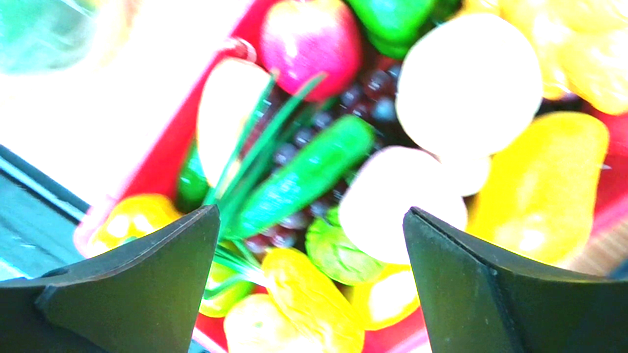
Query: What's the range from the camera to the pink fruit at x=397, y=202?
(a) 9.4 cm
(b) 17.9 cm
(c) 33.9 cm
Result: b
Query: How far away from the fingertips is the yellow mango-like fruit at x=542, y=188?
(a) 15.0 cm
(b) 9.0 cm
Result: a
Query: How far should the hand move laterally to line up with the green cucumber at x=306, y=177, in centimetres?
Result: left: 0.2 cm
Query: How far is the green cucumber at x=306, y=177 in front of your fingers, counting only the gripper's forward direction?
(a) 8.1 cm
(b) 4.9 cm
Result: b
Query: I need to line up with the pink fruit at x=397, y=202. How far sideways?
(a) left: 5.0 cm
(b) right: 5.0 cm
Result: b
